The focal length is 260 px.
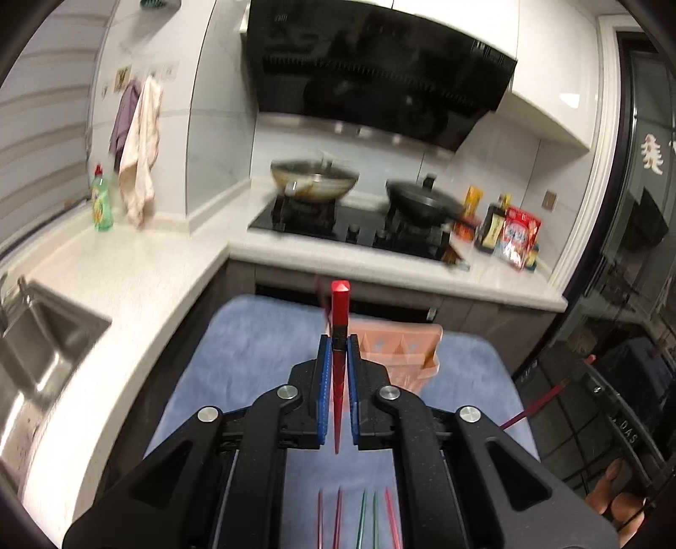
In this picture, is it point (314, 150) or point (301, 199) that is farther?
point (314, 150)

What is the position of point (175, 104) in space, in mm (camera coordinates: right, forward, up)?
(-430, 471, 447)

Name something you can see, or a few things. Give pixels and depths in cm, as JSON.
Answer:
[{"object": "blue towel", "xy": [262, 338], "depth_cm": 48.9}, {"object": "counter", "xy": [140, 270], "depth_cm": 48.3}]

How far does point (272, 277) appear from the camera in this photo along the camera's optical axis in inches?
29.08

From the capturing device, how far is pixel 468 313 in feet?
2.670

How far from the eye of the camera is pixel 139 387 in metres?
0.294

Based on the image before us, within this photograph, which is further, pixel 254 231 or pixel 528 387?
pixel 528 387

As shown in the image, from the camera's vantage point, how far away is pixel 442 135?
923mm

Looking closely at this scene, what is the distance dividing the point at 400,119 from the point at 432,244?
0.528 m

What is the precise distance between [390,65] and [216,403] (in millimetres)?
986

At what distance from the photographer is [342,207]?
1.116 meters

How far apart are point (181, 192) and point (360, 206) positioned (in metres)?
0.790

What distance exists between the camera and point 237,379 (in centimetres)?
39.7

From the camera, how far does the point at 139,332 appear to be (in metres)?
0.348

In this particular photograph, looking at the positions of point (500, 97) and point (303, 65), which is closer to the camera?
point (500, 97)

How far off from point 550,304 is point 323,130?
1.221m

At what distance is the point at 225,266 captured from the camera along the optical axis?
0.711 m

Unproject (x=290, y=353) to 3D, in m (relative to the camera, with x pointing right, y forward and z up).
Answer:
(-0.093, 0.475, -0.151)
